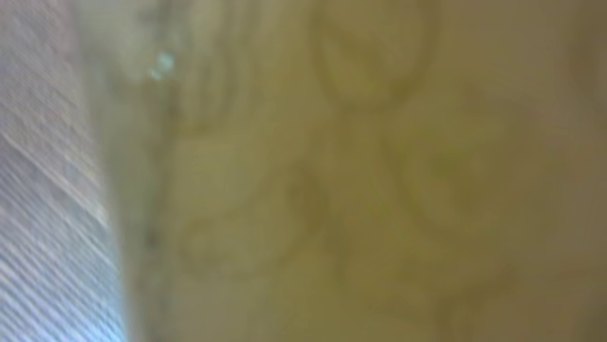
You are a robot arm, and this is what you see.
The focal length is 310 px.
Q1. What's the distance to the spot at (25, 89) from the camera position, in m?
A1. 0.272

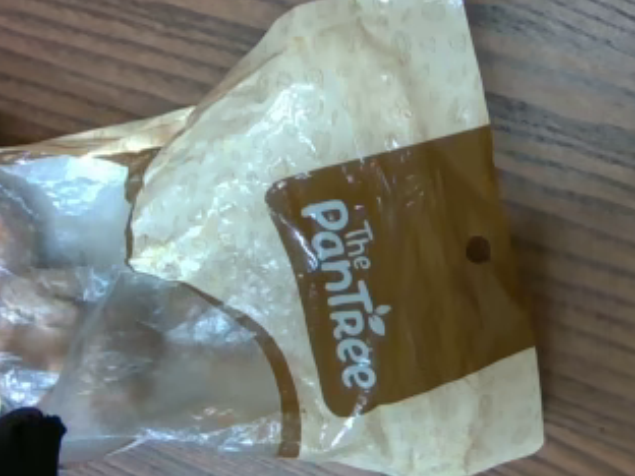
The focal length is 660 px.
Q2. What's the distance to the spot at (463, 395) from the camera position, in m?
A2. 0.191

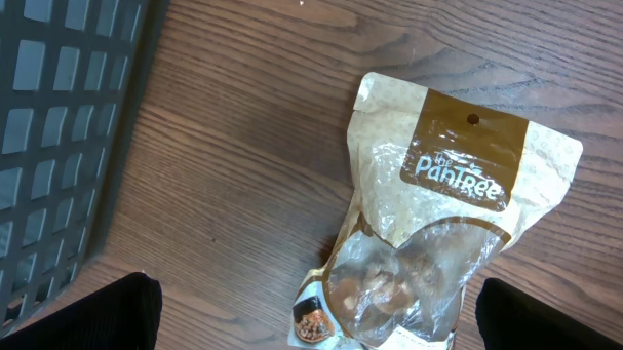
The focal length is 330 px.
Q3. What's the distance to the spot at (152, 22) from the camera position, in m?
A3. 0.268

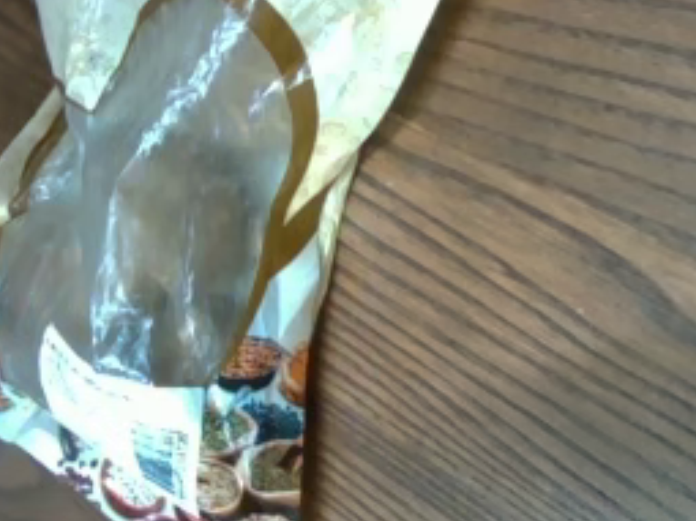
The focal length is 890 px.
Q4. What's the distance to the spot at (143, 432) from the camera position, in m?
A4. 0.215

